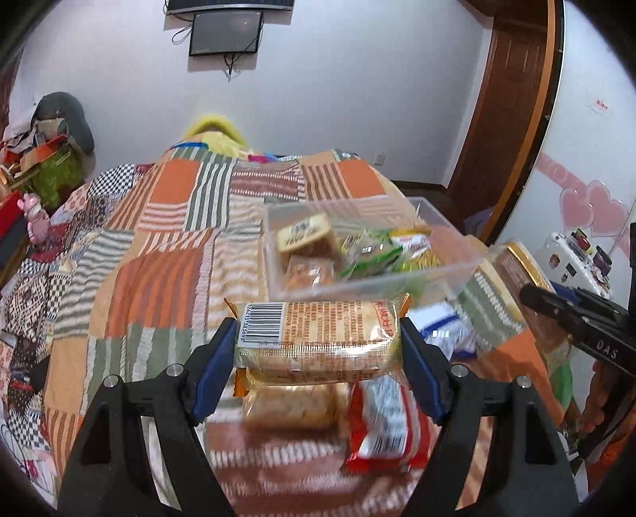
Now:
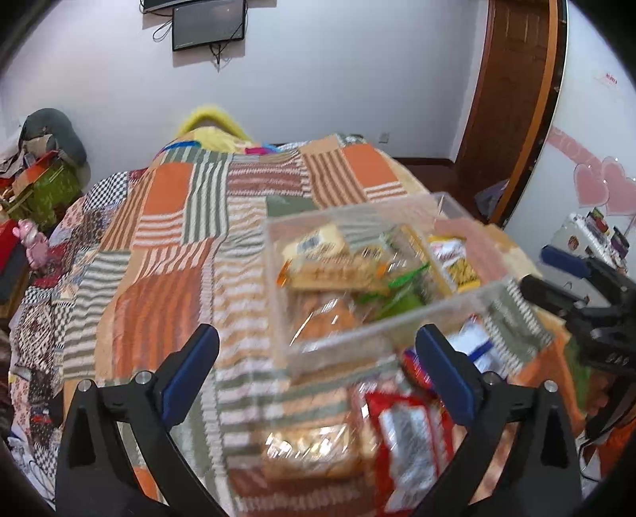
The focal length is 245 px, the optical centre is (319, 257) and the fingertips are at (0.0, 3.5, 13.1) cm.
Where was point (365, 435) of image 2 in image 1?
[339, 385]
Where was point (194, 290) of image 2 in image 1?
[194, 265]
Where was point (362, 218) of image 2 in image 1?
[350, 222]
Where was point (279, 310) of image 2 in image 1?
[271, 280]
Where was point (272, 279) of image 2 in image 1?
[266, 257]
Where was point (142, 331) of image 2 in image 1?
[141, 294]
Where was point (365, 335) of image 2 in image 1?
[342, 289]
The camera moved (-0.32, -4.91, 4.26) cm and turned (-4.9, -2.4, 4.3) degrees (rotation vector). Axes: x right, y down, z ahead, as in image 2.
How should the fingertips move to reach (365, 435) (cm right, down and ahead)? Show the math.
Same point in image 1: (339, 385)
Lens distortion: too large to triangulate
Depth by eye: about 14.9 cm
Right of the camera: about 3.6 cm
Down from the camera: about 13.7 cm
From the fingertips = (right, down, depth) - fingertips = (3.6, 13.7, 14.9) - (0.0, 3.5, 13.1) = (3.6, 10.2, 1.8) cm
Is that point where the fingertips would close? no
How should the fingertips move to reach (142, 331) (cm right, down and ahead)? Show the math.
Same point in image 1: (141, 294)
Lens distortion: too large to triangulate
Depth by eye: about 23.9 cm
Right of the camera: about -22.4 cm
Down from the camera: about 9.4 cm
From the fingertips = (right, down, depth) - fingertips = (-22.4, 9.4, 23.9) - (0.0, 3.5, 13.1) = (-22.4, 5.9, 10.8) cm
Is that point where the fingertips would close? no
